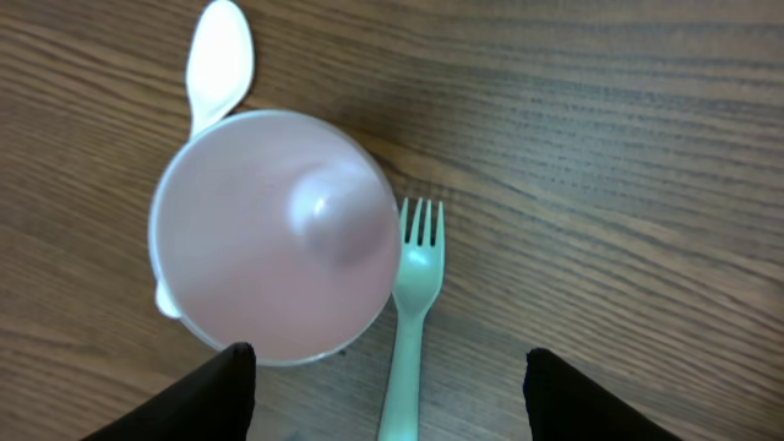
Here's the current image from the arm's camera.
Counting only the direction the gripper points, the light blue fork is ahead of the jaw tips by 9 centimeters.
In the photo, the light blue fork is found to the right of the gripper.
